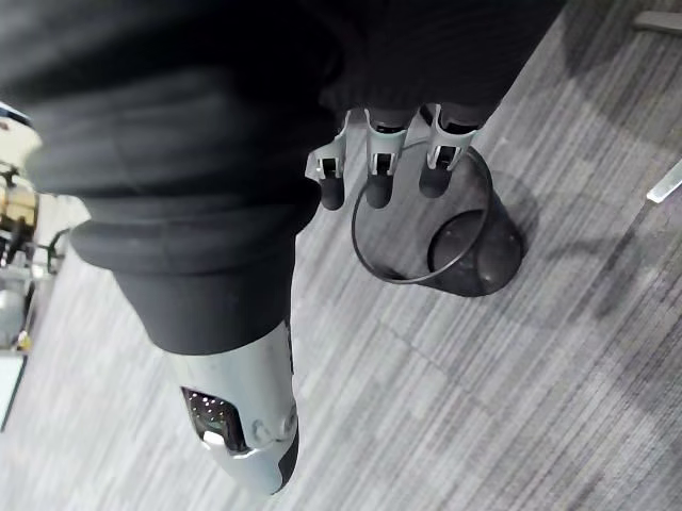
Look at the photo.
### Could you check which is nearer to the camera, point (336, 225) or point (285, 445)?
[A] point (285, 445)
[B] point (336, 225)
A

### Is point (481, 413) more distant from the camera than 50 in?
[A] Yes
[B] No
B

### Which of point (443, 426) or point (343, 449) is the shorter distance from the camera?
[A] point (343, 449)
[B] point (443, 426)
B

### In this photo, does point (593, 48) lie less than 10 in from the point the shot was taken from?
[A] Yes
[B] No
B

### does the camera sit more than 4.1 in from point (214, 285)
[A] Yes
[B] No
B

